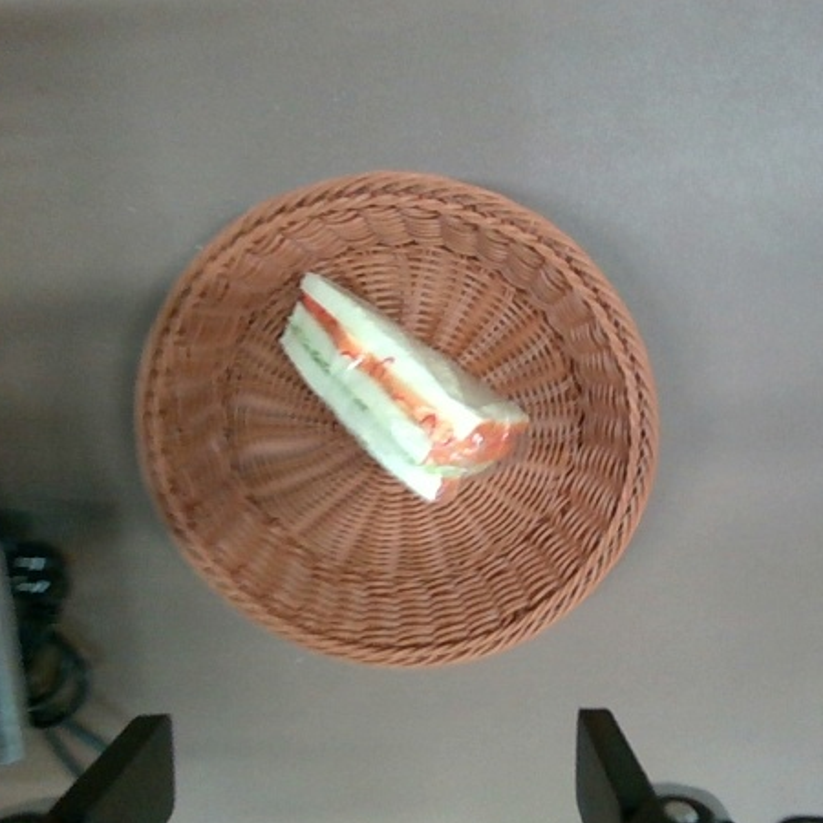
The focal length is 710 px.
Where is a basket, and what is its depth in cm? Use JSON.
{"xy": [368, 573], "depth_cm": 47.6}
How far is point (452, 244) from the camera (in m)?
0.400
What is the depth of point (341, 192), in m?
0.355
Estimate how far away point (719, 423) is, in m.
0.457
